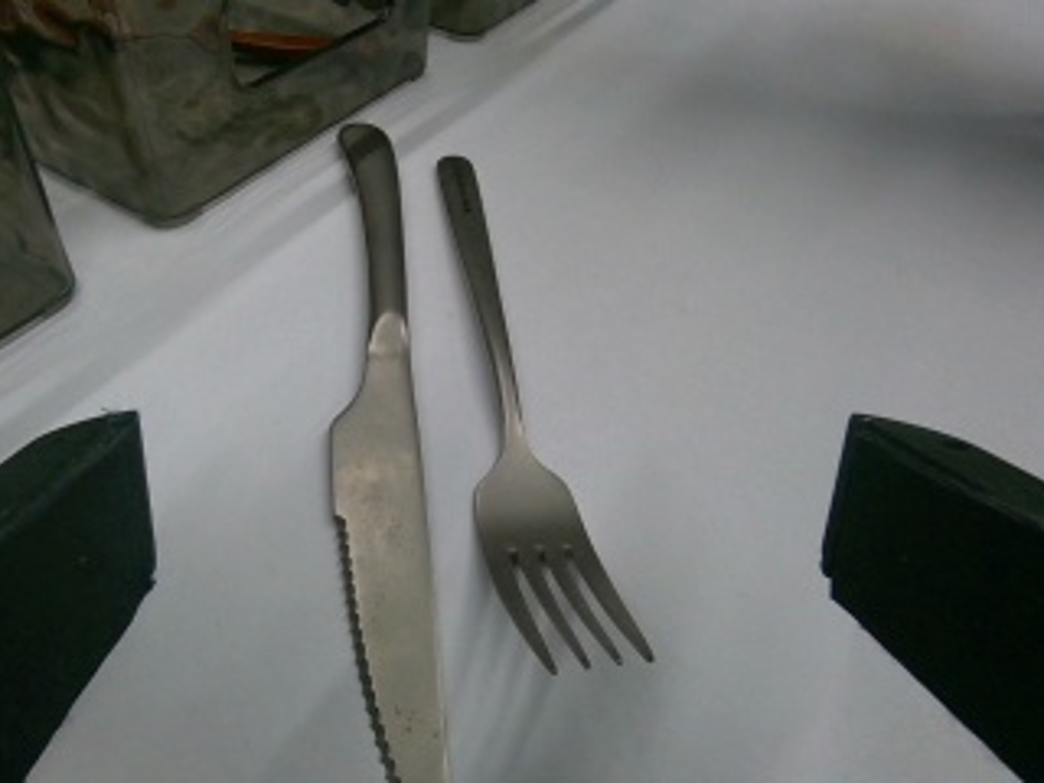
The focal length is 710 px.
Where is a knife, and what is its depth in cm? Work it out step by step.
Location: (380, 474)
Endpoints: (333, 458), (418, 451)
Size in pixels = √((418 − 333)² + (458 − 451)²) = 85 px
Physical size ≈ 2.0 cm
Distance = focal length × physical size / size in pixels = 710 × 2.0 / 85 = 16.7 cm
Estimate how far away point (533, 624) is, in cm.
14.1
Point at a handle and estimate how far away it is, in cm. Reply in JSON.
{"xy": [455, 168], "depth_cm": 24.8}
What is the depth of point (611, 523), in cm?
15.9
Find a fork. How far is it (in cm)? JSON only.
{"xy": [533, 530], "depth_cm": 15.5}
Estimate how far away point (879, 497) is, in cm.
7.7
